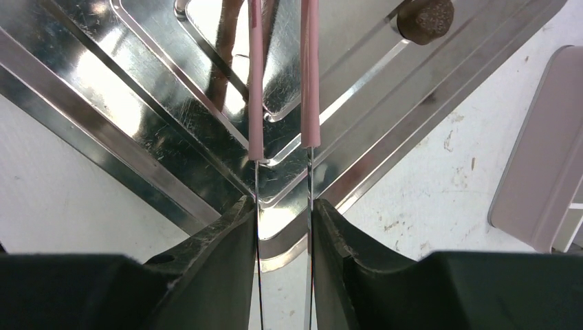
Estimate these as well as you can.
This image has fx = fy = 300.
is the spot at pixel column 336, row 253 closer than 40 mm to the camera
No.
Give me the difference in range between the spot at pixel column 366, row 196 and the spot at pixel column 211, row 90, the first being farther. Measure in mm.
65 mm.
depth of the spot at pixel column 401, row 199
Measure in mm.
256 mm.
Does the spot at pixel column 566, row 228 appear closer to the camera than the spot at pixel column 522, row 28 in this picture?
No.
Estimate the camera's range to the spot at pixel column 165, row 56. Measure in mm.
164 mm.
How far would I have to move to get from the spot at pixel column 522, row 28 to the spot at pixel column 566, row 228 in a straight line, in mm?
186 mm.
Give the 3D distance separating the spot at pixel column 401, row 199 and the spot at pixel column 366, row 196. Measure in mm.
36 mm.
